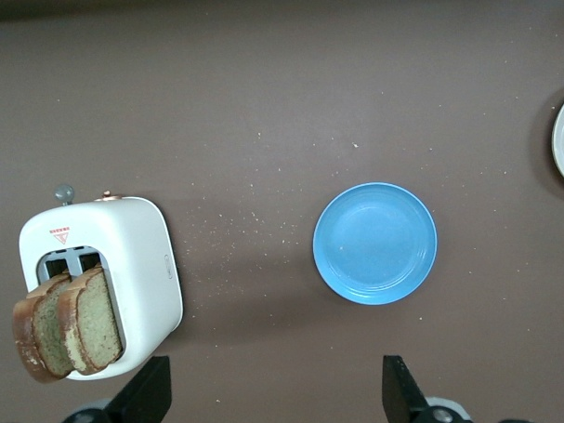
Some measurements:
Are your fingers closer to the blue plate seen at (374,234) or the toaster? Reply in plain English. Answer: The toaster is nearer.
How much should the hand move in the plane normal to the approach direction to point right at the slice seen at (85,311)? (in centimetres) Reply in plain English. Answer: It's 22.2 centimeters left and 4.9 centimeters down.
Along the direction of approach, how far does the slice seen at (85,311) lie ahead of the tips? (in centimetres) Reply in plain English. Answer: Still 21.9 centimeters.
